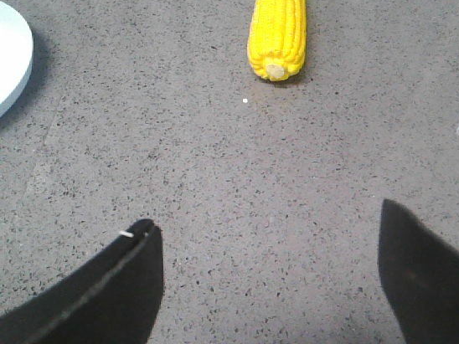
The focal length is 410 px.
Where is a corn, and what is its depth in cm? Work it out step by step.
Position in the image: (278, 29)
Endpoints: (253, 15), (305, 18)
Size in the image = √((305 - 253)² + (18 - 15)²) = 52 px
True size ≈ 4.8 cm
Distance = focal length × true size / size in the image = 410 × 4.8 / 52 = 37.8 cm
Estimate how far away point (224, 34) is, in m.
0.41
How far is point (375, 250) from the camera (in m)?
0.28
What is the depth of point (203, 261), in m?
0.28
